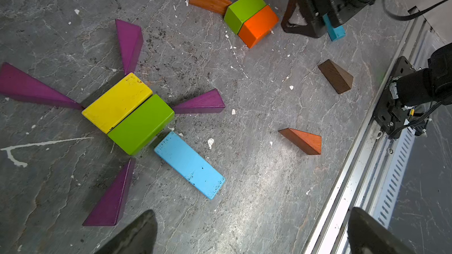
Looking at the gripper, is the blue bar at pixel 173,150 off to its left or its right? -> Pretty sure it's left.
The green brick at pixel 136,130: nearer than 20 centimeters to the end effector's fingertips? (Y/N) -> Y
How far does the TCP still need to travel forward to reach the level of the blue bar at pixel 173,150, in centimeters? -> Looks like 12 centimeters.
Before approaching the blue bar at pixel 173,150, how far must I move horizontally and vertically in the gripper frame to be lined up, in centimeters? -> You'd move 9 centimeters left and 5 centimeters down.
